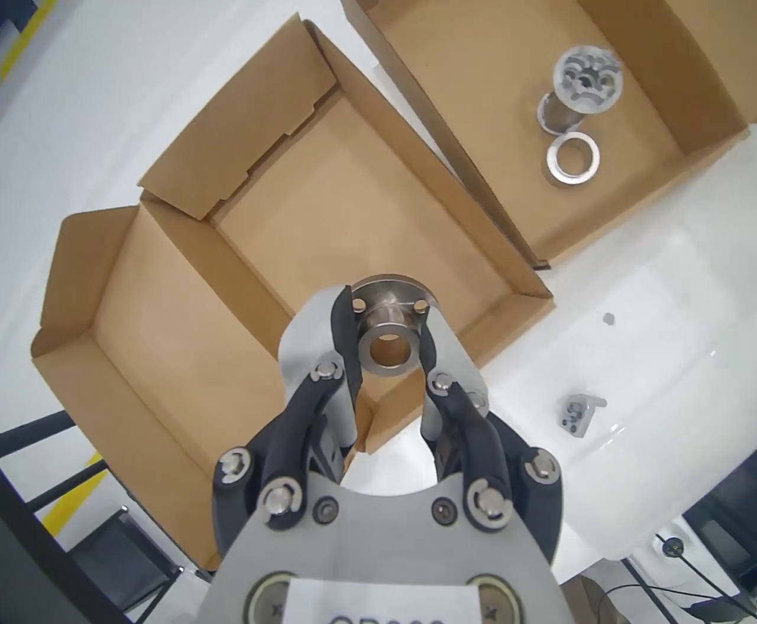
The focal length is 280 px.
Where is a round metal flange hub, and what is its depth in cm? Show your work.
Pixel: (390, 306)
Edge pixels: (392, 274), (402, 374)
Span in pixels = sqrt((402 - 392)^2 + (374 - 274)^2) = 100 px
Real span ≈ 5.1 cm
Depth = focal length * real span / span in pixels = 280 * 5.1 / 100 = 14.3 cm
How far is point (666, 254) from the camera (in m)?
0.261
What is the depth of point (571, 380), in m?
0.289
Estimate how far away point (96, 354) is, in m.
0.335
